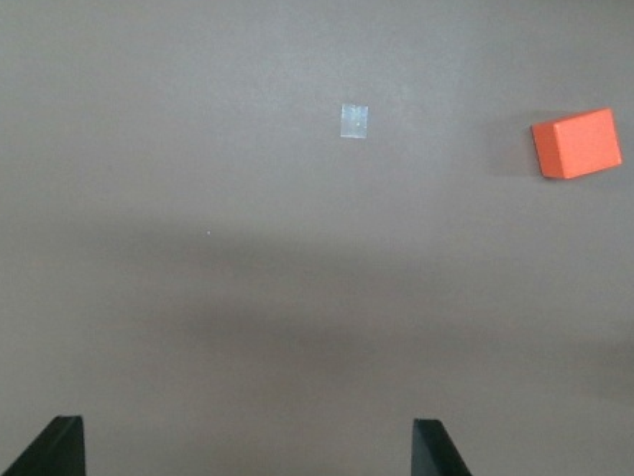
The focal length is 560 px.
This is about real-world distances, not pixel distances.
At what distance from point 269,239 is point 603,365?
34.8cm

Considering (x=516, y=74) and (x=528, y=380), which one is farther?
(x=528, y=380)

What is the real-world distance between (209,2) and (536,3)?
0.965 ft

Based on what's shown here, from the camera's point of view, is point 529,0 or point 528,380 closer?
point 529,0

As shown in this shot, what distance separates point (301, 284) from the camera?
1.766 ft

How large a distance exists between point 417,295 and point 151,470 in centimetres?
32.2

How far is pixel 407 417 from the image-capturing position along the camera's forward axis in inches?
22.12

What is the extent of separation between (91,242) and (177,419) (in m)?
0.20

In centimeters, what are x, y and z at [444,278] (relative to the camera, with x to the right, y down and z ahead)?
(12.1, 3.8, 54.1)

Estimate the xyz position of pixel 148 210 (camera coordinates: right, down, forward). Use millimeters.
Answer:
(-161, -26, 523)

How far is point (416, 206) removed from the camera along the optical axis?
529mm

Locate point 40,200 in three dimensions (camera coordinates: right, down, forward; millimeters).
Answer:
(-266, -36, 519)

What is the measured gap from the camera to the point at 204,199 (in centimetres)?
52.3

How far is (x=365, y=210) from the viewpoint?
528mm

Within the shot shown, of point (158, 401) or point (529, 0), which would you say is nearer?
point (529, 0)

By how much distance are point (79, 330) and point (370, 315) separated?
28.6 centimetres

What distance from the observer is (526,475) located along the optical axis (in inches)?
22.68

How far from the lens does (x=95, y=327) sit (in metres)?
0.54

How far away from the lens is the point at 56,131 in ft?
1.67

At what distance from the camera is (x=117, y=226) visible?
1.722 ft

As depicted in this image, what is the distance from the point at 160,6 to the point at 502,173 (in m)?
0.35
